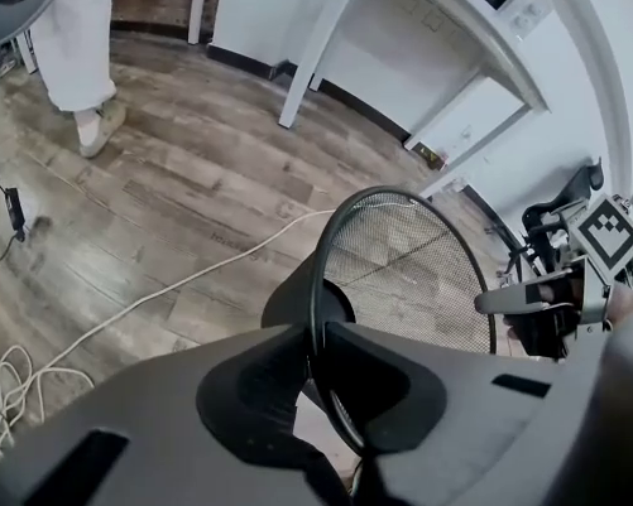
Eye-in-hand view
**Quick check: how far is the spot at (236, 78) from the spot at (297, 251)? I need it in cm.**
97.4

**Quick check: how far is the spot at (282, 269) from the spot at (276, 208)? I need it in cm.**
19.7

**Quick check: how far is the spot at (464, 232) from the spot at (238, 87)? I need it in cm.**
160.7

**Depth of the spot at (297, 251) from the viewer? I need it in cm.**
57.4

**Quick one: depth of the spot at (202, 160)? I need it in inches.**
20.7

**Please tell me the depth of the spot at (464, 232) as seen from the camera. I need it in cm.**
110.5

